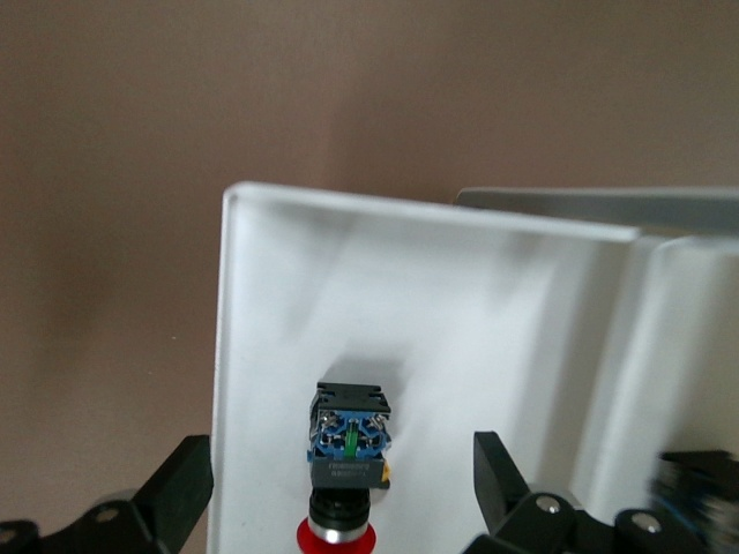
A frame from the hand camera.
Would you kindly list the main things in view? Push-button switch, tray, gripper fingers, part of another switch-like component
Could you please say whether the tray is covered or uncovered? The tray is uncovered.
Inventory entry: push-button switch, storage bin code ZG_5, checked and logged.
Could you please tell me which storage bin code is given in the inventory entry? The storage bin code is ZG_5.
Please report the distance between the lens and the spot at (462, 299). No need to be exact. 23 centimetres or so.
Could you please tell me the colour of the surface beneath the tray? The surface is brown.
